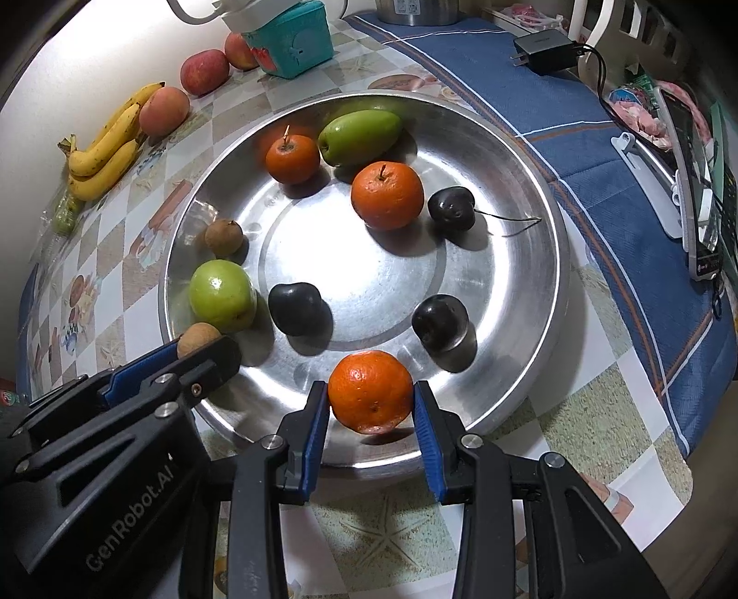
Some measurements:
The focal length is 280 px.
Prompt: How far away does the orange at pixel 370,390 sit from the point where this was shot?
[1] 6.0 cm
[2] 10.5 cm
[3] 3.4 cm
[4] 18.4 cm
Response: 2

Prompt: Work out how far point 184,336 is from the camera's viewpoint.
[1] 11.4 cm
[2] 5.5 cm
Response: 1

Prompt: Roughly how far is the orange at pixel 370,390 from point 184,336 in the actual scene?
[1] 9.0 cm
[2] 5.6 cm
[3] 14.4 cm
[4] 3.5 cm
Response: 1

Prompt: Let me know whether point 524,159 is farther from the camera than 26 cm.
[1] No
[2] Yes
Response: 1

